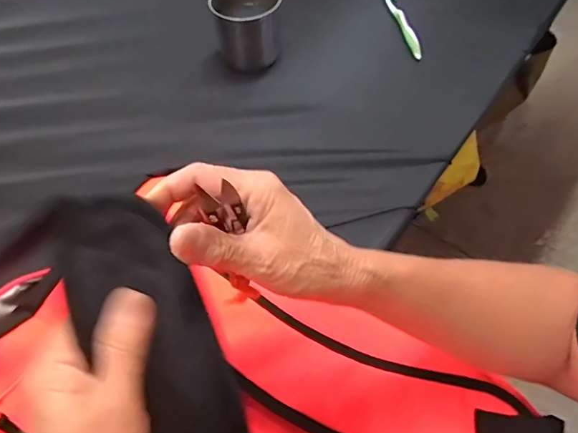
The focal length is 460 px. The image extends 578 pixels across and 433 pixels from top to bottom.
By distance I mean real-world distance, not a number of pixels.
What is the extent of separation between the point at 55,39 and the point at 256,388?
67.2cm

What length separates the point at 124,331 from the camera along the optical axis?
0.244 m

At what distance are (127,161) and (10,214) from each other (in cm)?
15.3

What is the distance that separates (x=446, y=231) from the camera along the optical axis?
4.630 ft

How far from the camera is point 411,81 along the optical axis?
29.29 inches

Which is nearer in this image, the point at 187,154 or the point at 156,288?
the point at 156,288

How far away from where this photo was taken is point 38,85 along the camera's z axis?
2.170ft

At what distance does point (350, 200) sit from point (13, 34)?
64.8cm

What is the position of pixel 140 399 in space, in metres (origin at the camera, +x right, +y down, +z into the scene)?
(-0.075, 0.091, 0.231)

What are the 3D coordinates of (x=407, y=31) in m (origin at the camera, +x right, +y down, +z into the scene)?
(0.184, -0.290, 0.717)

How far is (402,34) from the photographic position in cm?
72.3

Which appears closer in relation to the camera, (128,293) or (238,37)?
(128,293)

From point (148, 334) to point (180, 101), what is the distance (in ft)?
1.506

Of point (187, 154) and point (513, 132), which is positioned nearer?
point (187, 154)

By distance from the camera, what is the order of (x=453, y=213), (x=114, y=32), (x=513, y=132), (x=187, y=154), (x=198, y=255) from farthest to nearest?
1. (x=513, y=132)
2. (x=453, y=213)
3. (x=114, y=32)
4. (x=187, y=154)
5. (x=198, y=255)

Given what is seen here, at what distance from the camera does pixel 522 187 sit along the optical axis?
4.654 feet

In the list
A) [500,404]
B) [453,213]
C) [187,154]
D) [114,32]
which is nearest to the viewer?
[500,404]

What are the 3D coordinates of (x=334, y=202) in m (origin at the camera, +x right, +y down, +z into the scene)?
(0.052, -0.018, 0.540)

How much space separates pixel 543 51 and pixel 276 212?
1.037m

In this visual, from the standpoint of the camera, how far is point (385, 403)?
40.0cm

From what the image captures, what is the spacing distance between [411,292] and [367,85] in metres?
0.534

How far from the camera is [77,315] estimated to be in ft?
0.815

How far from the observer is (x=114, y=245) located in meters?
0.255
